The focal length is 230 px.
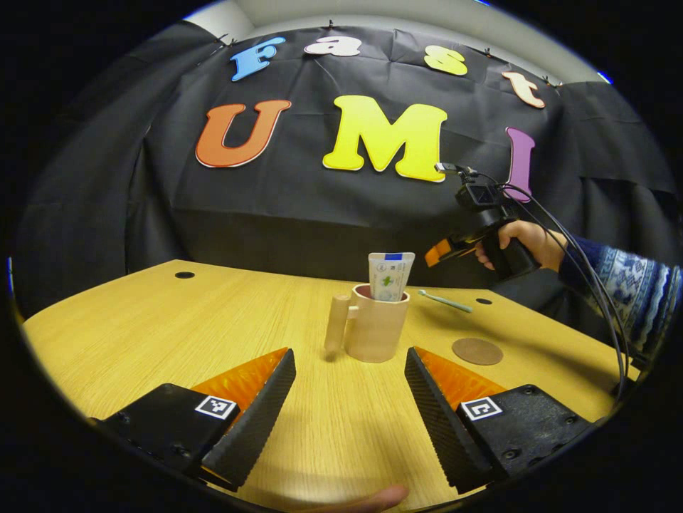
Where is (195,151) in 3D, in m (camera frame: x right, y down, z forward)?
(-0.453, -0.361, 0.506)

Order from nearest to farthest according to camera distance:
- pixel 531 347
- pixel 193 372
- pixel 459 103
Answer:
pixel 193 372, pixel 531 347, pixel 459 103

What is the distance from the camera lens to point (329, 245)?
0.556 metres

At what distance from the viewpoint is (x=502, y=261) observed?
0.886ft

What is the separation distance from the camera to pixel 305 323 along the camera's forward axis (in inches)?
12.99

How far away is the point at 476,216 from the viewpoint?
26.9cm

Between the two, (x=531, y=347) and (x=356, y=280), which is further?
(x=356, y=280)

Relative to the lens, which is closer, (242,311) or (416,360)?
(416,360)

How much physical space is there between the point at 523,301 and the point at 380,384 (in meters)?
0.686

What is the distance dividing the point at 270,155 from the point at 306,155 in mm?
97

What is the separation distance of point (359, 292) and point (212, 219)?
48.1cm

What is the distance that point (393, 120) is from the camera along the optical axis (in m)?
0.497

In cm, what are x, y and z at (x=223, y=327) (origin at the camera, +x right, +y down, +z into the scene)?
(-16.4, 10.9, 26.6)

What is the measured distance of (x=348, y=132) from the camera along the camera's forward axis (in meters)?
0.506

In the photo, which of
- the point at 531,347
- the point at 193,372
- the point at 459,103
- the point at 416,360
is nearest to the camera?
the point at 416,360

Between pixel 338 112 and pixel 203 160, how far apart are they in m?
0.415

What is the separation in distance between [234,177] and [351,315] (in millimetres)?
513

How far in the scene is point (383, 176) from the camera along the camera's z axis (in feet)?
1.714

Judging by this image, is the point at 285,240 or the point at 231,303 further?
the point at 285,240

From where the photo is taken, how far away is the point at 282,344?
25.9 centimetres

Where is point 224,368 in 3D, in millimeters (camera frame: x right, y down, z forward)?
(-125, 132, 185)

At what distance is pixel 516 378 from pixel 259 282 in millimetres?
526

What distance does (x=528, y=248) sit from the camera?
0.238 m
